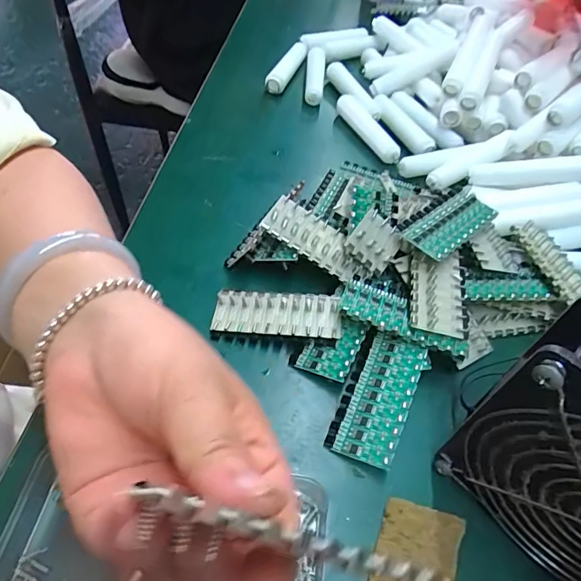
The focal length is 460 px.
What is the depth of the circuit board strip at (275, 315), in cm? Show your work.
Opposite edges: (214, 309), (341, 317)
Actual span ≈ 7.9 cm
Span in pixels = sqrt((341 - 214)^2 + (317 - 309)^2) = 127 px
Distance from the camera = focal length * actual span / span in pixels = 460 * 7.9 / 127 = 28.6 cm
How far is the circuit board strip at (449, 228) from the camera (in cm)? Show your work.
Opposite edges: (417, 248), (479, 200)
Actual span ≈ 5.1 cm
Span in pixels = sqrt((479 - 417)^2 + (248 - 200)^2) = 78 px
Distance from the camera = focal length * actual span / span in pixels = 460 * 5.1 / 78 = 30.1 cm
